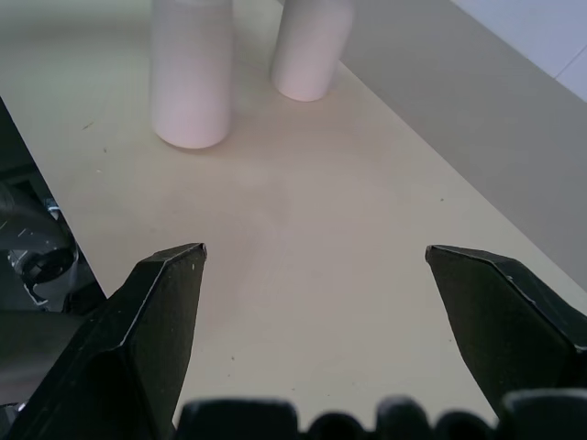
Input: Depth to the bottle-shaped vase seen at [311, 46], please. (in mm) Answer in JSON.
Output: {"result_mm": 396}
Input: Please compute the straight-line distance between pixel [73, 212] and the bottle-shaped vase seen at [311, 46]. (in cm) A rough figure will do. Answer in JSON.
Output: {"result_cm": 29}
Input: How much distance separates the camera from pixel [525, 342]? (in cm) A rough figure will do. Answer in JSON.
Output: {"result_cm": 7}
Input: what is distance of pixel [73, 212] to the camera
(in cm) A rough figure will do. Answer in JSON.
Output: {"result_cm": 30}
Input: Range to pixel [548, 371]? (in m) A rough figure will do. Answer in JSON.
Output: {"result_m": 0.06}
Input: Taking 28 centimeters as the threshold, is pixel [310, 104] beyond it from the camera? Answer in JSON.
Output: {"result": true}
